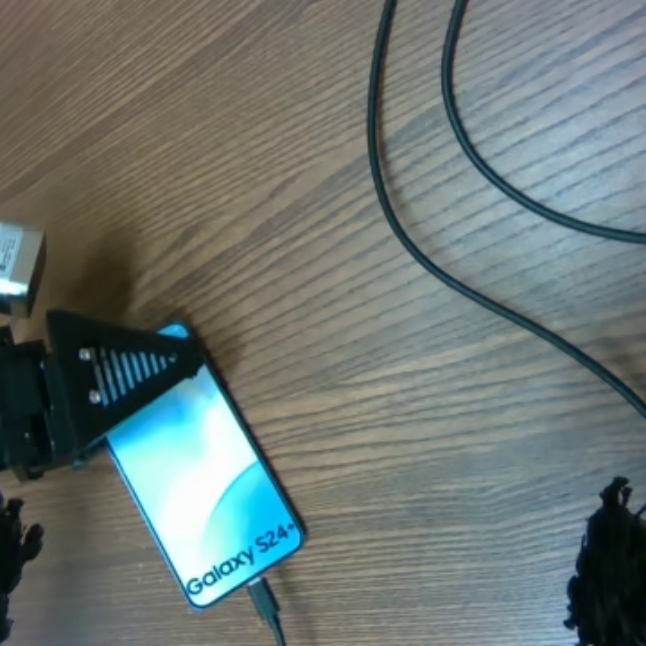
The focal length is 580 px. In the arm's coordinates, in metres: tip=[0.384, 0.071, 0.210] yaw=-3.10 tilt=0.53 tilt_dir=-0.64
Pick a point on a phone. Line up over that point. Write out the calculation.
Phone: pixel (205, 490)
Where the gripper would land: (490, 349)
Error right in the image ≈ -0.165 m
Error up in the image ≈ -0.097 m
Image right, in the arm's axes = (cos(yaw), sin(yaw)) = (cos(-3.10), sin(-3.10)) = (-0.999, -0.042)
Image up, in the arm's axes = (-sin(yaw), cos(yaw)) = (0.042, -0.999)
Move = error right * image right + error up * image up = -0.165 * (-0.999, -0.042) + (-0.097) * (0.042, -0.999) = (0.161, 0.104) m
Target = tip + move = (0.384, 0.071) + (0.161, 0.104) = (0.545, 0.175) m
Length of the move = sqrt(0.161^2 + 0.104^2) = 0.192 m
Lined up before the move (within 0.02 m)? 0.192 >= 0.02, so no
